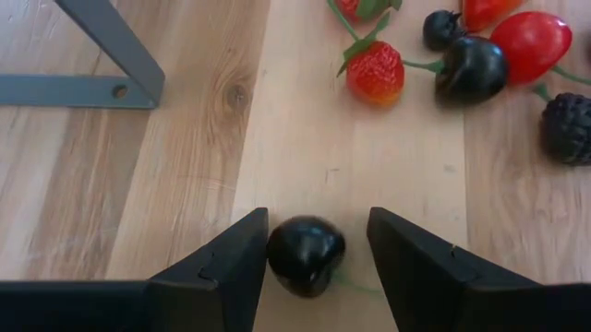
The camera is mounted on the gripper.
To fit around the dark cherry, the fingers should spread 2.3cm.
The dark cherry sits 9.0cm from the camera.
